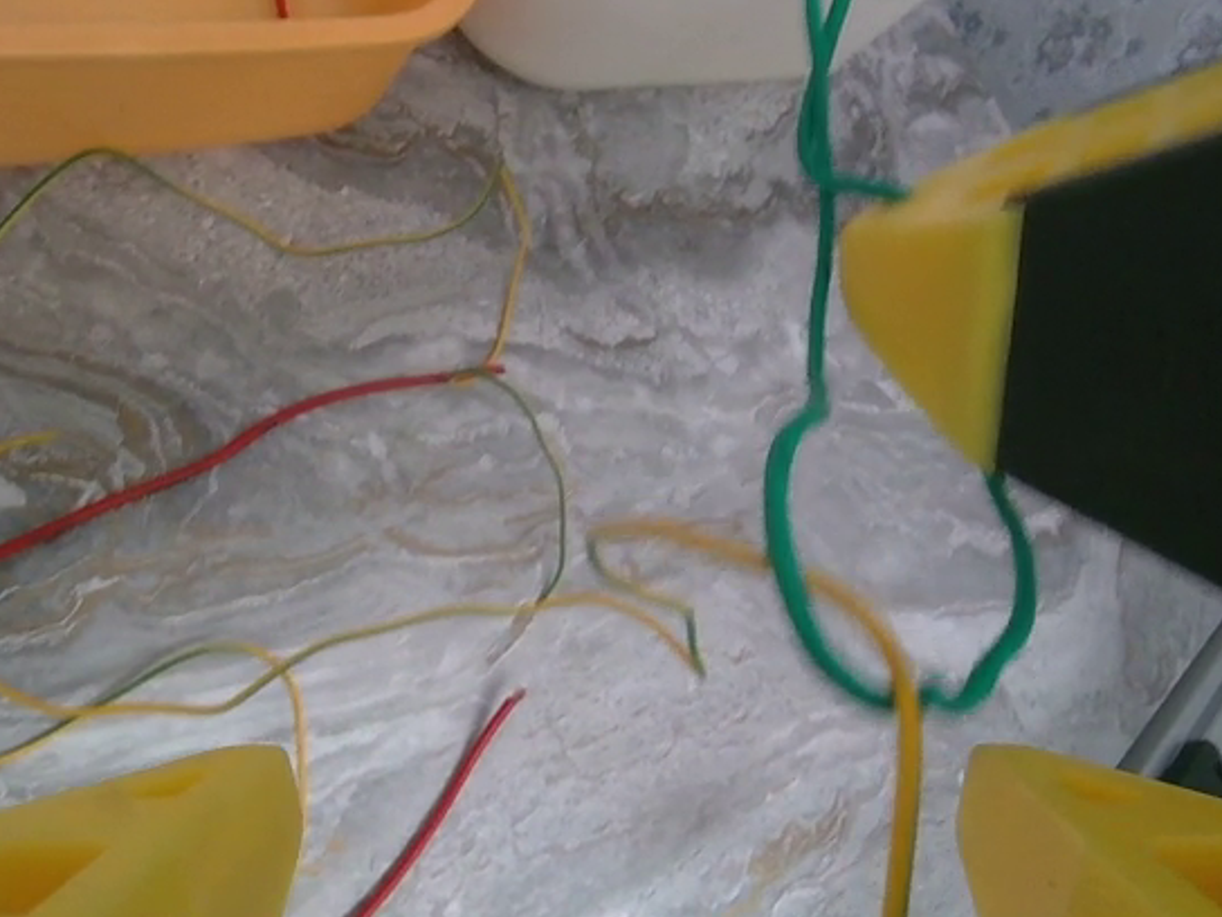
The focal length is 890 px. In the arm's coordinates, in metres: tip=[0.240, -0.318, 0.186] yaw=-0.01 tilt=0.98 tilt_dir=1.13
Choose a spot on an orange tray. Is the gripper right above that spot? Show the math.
Orange tray: at (43, 41)
Spot straight below the gripper: (286, 826)
Error right in the image ≈ -0.087 m
Error up in the image ≈ 0.149 m
Image right, in the arm's axes = (cos(yaw), sin(yaw)) = (cos(-0.01), sin(-0.01)) = (1.000, -0.010)
Image up, in the arm's axes = (-sin(yaw), cos(yaw)) = (0.010, 1.000)
Move = error right · image right + error up · image up = -0.087 · (1.000, -0.010) + 0.149 · (0.010, 1.000) = (-0.086, 0.150) m
Goal = tip + move = (0.240, -0.318) + (-0.086, 0.150) = (0.154, -0.168) m
Length of the move = √((-0.086)² + 0.150²) = 0.173 m
Lined up (within 0.02 m)? 0.173 ≥ 0.02, so no
